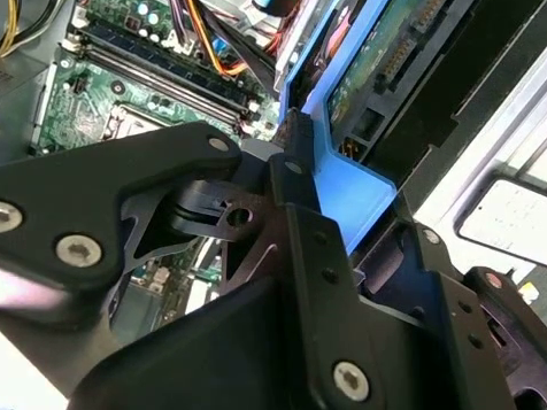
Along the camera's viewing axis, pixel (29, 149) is 42.8 cm out.
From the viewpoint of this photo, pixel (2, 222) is 6.7 cm away.
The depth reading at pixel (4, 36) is 34.5 cm.
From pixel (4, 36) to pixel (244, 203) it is 33.1 cm.
